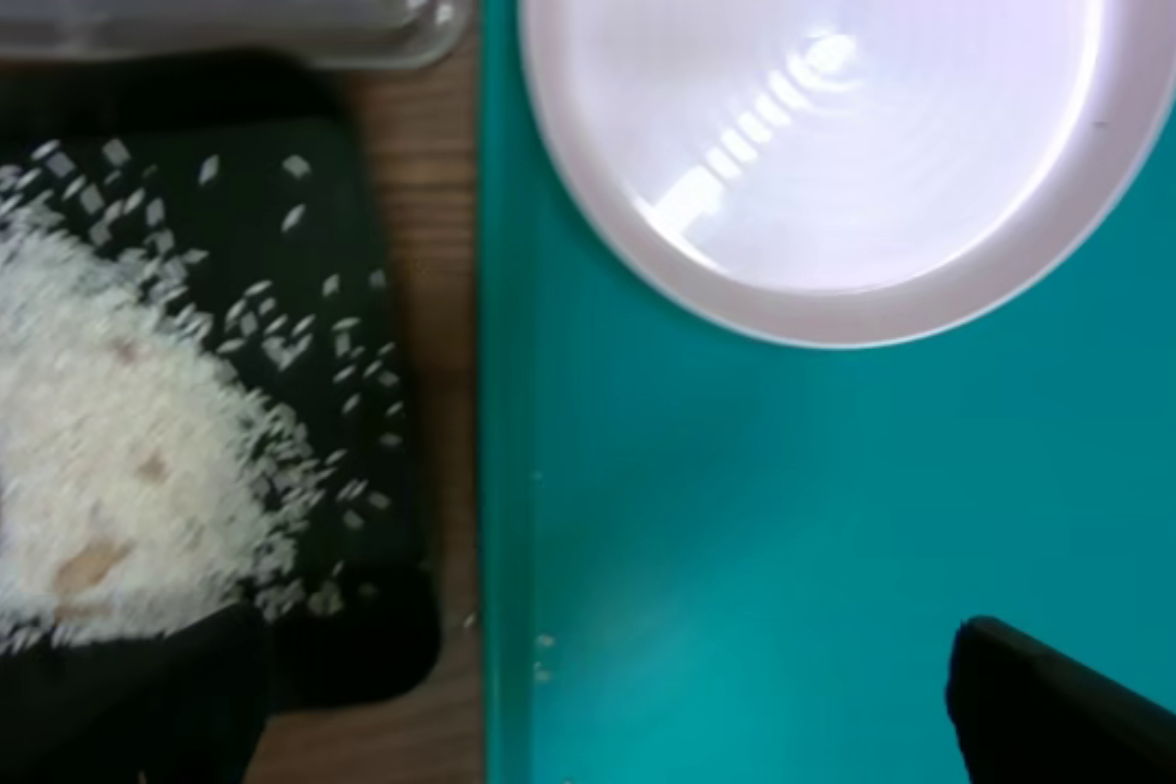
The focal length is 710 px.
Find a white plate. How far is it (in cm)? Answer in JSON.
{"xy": [841, 162], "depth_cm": 21.8}
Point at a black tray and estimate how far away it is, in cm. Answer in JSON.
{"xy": [236, 107], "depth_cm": 20.3}
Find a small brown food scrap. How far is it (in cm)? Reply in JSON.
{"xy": [81, 573], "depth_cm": 23.9}
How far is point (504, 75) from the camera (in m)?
0.203
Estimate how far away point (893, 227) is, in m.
0.223
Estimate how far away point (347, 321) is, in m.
0.227
